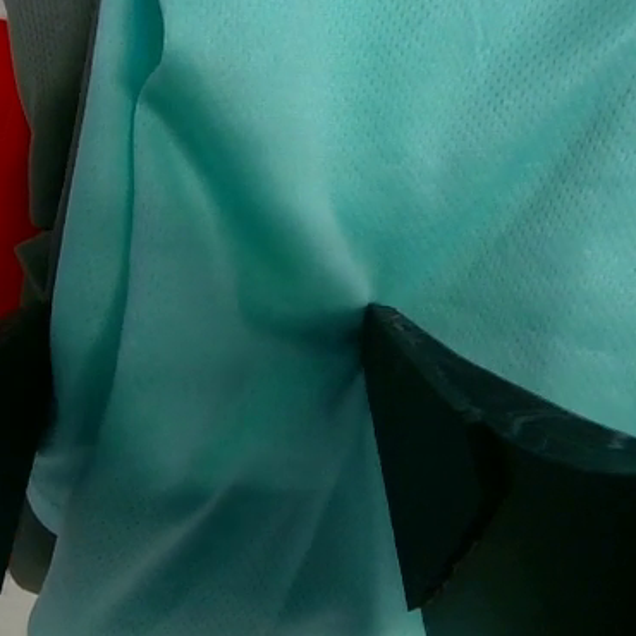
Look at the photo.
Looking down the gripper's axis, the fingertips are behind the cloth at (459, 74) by 3.6 cm.
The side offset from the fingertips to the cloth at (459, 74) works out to 5.3 cm to the right.
